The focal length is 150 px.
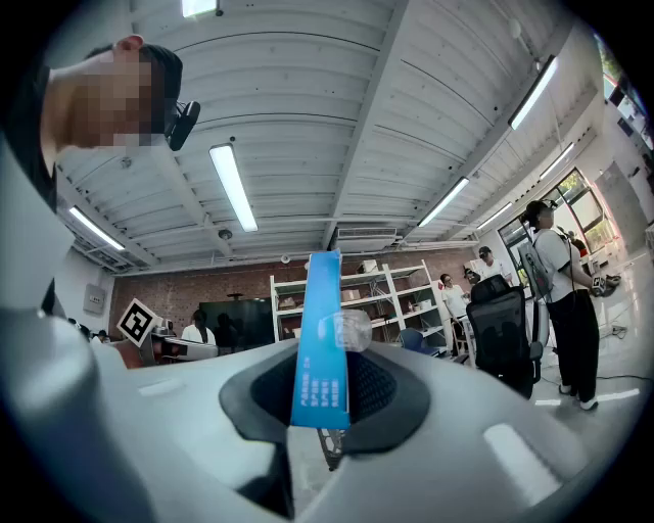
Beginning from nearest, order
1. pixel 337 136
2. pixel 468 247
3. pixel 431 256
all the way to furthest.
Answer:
pixel 337 136 → pixel 431 256 → pixel 468 247

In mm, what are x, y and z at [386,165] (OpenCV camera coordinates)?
(773, -1273, 1778)

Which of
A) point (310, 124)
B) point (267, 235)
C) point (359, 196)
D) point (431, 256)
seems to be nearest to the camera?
point (310, 124)

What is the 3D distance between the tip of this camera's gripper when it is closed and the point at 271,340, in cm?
237.0

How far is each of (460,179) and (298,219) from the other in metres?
2.431

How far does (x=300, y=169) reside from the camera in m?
1.657

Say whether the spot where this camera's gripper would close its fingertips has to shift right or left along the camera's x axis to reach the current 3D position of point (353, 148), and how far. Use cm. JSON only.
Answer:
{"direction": "right", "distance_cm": 26.9}

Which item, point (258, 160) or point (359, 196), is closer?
point (258, 160)

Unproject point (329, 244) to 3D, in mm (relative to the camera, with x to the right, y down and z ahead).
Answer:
(29, -371, 3221)

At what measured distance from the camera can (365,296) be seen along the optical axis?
302.9 cm

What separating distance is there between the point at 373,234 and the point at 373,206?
526mm

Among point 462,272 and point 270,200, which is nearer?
point 270,200

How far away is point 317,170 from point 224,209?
143.4 cm

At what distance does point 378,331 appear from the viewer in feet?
9.093

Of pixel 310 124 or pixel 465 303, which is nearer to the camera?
pixel 310 124

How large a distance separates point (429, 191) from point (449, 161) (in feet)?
2.120

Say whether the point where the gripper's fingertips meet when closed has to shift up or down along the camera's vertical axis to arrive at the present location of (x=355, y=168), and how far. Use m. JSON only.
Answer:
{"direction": "up", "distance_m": 1.111}

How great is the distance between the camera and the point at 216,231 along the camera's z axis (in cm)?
215.8

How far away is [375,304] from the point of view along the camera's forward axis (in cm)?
300.1

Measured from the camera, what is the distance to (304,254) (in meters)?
3.057

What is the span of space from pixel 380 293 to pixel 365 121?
2.745m

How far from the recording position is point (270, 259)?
9.670ft

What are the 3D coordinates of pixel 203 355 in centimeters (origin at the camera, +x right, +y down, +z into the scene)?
(-22.4, 16.9, 20.9)

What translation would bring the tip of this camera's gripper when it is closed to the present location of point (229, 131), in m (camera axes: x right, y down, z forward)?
(-0.920, -1.286, 0.935)

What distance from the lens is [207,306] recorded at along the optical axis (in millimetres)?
1972

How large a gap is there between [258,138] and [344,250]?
245.6cm

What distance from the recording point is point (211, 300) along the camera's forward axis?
2.444 metres
